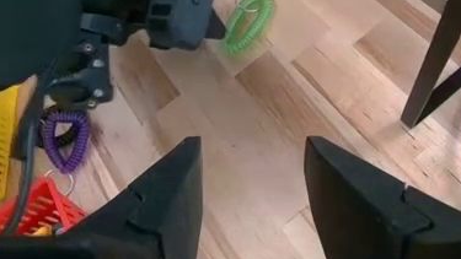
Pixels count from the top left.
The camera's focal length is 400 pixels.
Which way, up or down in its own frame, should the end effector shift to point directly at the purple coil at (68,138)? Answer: Down.
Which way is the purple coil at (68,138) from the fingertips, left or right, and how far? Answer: Left 148 mm.
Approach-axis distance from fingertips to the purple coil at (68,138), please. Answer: 216 mm.
